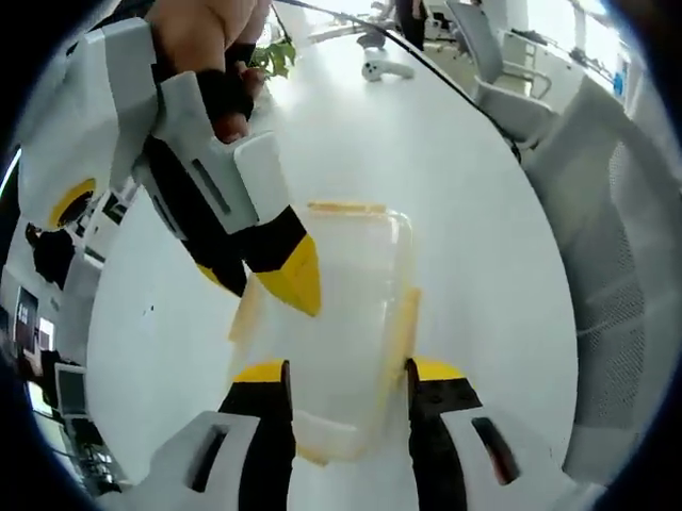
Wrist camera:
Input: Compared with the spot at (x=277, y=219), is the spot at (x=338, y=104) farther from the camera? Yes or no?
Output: yes
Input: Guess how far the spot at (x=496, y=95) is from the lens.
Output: 489 mm
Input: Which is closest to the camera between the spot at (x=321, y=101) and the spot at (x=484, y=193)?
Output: the spot at (x=484, y=193)
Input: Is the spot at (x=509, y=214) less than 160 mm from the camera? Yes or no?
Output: no
